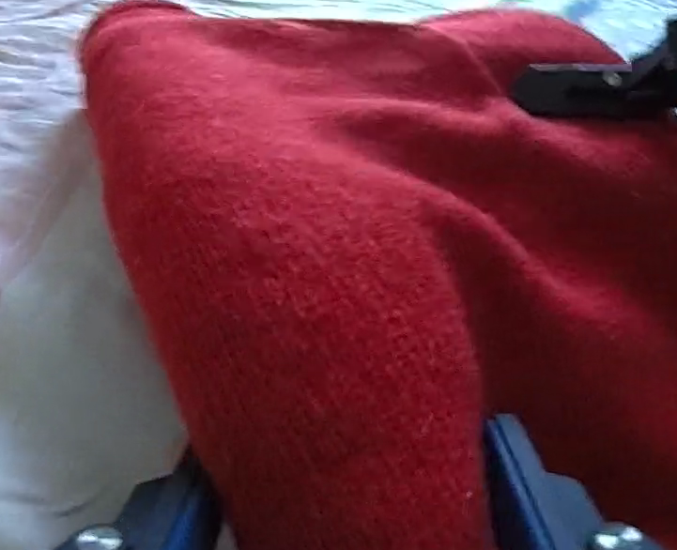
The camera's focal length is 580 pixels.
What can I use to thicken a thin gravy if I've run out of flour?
A cornstarch and cold water slurry.
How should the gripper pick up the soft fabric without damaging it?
Pinch a fold gently and lift slowly.
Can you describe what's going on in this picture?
A gripper's dark jaws reach in from the bottom edge, on either side of a fold of red knitted fabric. The fabric fills most of the view, with pale material to its left and behind it. Another black mechanical part pokes in from the upper right.
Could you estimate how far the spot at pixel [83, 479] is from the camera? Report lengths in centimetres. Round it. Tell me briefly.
Close to 11 cm.
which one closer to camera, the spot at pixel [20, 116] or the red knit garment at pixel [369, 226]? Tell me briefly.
The red knit garment at pixel [369, 226], I think.
